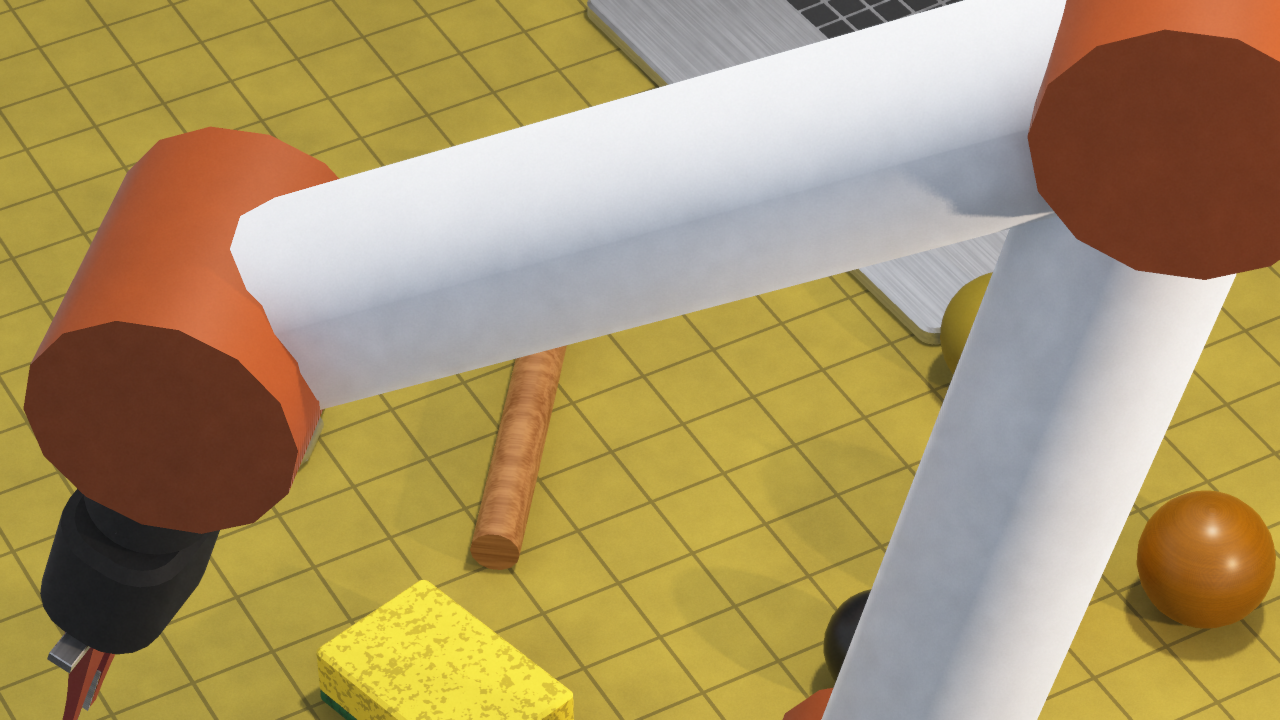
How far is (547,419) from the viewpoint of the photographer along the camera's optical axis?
6.247 feet

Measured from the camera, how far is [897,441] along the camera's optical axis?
1.914 meters

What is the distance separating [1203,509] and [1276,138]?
0.599 meters

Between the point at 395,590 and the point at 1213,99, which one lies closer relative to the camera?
the point at 1213,99

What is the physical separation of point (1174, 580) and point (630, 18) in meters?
0.557

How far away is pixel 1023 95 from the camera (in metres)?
1.237

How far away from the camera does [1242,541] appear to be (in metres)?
1.773

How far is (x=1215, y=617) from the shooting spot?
70.16 inches

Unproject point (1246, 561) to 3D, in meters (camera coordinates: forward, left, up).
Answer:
(1.772, -0.289, -0.096)

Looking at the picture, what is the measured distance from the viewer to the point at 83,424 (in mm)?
1353

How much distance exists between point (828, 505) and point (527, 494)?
15.3 cm

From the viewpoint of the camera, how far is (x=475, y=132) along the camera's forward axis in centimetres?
210.5

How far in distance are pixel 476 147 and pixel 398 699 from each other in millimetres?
474

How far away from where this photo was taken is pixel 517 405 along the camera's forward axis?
1.900 m

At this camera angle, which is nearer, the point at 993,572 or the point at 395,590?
the point at 993,572

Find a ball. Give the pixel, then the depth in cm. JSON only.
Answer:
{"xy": [1206, 559], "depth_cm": 176.9}

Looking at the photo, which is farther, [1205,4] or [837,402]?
[837,402]

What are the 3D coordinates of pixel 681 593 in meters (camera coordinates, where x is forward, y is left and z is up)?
(1.834, -0.020, -0.115)
